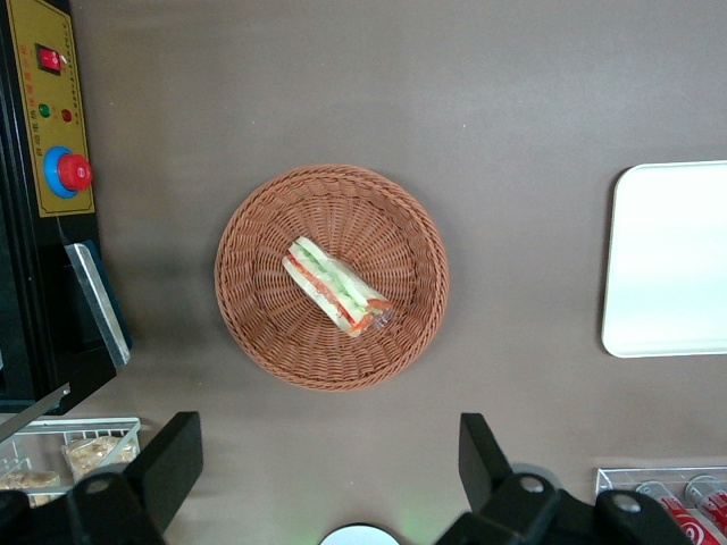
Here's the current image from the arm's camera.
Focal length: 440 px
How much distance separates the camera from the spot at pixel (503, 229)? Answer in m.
0.587

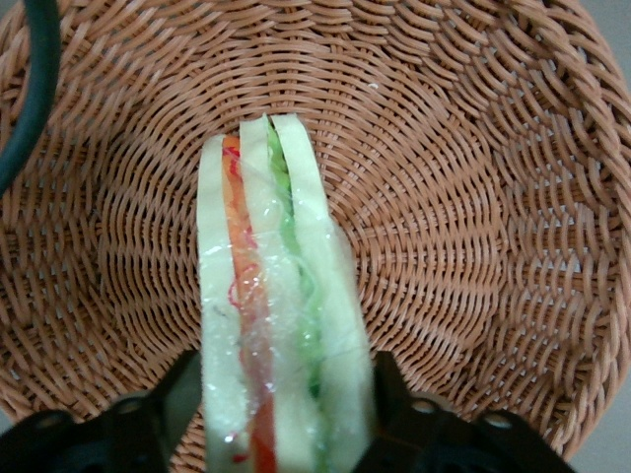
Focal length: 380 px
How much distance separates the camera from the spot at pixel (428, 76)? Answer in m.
0.179

